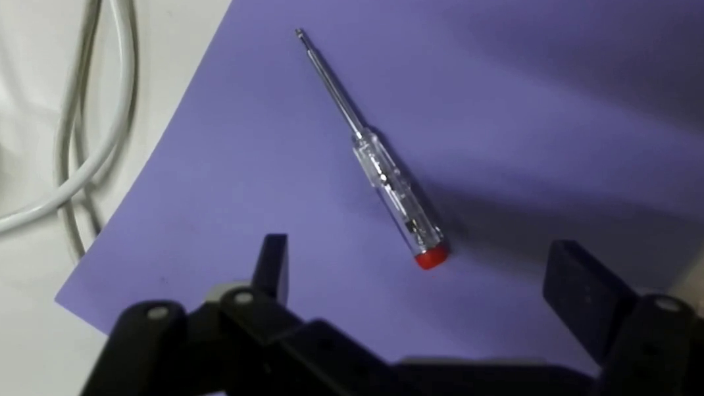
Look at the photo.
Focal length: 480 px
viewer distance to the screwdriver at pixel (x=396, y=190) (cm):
24.0
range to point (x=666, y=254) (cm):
22.4
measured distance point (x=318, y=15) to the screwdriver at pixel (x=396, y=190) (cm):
10.0
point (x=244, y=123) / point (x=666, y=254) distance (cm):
21.4
